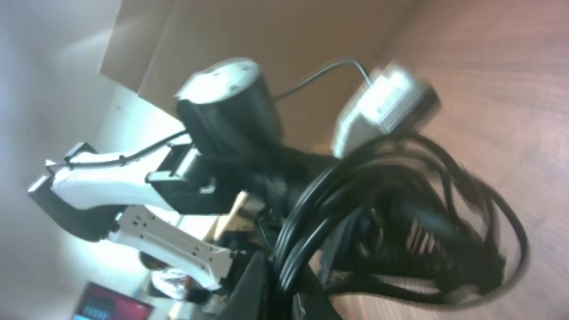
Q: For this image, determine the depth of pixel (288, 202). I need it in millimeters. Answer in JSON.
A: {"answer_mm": 217}
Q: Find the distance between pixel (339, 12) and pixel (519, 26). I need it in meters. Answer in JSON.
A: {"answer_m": 0.525}
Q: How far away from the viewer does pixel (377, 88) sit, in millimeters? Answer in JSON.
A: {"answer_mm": 194}
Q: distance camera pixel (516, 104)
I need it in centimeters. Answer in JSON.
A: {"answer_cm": 34.7}
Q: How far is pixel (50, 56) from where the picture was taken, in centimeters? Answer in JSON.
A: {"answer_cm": 218.0}
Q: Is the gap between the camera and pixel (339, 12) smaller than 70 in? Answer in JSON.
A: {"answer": true}
